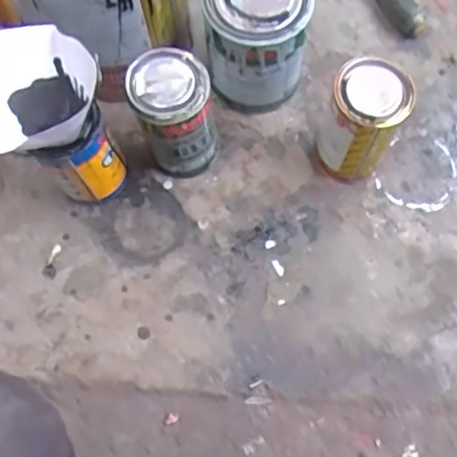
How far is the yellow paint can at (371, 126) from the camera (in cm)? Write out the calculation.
Edges: (394, 65), (325, 169)
Physical size ≈ 12.3 cm
Apparent size = √((394 − 325)² + (169 − 65)²) = 125 px
Focal length ≈ 600 px
Depth = focal length × physical size / apparent size = 600 × 12.3 / 125 = 59.0 cm
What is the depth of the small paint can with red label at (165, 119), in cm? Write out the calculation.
Edges: (161, 47), (189, 176)
Physical size ≈ 12.9 cm
Apparent size = √((189 − 161)² + (176 − 47)²) = 132 px
Depth = focal length × physical size / apparent size = 600 × 12.9 / 132 = 58.6 cm
